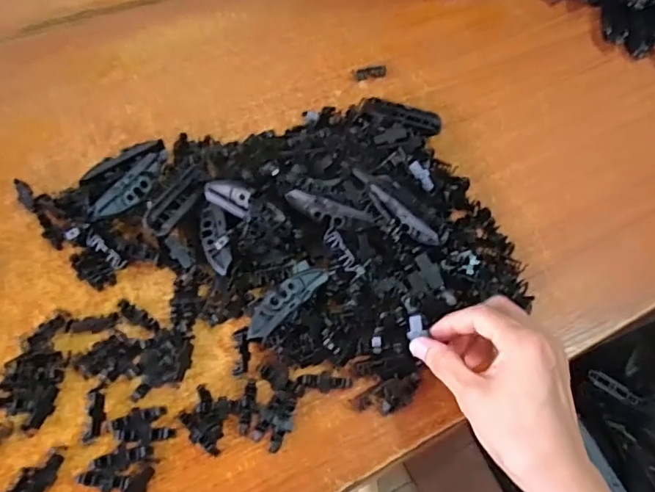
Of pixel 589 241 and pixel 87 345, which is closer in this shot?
pixel 87 345

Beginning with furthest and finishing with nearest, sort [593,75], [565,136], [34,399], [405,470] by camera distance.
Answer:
[405,470] → [593,75] → [565,136] → [34,399]

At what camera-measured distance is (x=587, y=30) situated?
58.7 cm

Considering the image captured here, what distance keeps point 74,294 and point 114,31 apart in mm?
301

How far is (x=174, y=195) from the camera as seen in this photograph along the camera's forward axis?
1.320ft

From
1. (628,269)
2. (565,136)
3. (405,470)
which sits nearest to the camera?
(628,269)

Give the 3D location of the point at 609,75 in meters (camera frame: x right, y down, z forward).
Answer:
(0.293, -0.177, 0.550)

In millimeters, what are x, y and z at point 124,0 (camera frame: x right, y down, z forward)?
(-217, -263, 568)

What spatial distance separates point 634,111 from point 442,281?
1.024ft

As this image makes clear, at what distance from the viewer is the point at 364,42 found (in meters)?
0.54

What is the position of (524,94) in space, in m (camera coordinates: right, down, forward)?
(0.196, -0.151, 0.529)

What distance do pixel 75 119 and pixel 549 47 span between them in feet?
1.58

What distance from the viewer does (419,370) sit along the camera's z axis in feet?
1.16

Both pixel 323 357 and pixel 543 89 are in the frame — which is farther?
pixel 543 89

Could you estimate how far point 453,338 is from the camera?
0.35 meters

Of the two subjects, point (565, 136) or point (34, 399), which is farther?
point (565, 136)

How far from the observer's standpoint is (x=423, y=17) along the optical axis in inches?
22.68

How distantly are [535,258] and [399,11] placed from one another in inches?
12.47

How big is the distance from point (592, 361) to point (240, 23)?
65.5 cm

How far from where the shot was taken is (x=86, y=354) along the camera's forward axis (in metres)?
0.35

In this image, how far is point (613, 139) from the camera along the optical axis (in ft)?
1.65

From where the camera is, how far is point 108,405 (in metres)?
0.33

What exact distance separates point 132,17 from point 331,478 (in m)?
0.49
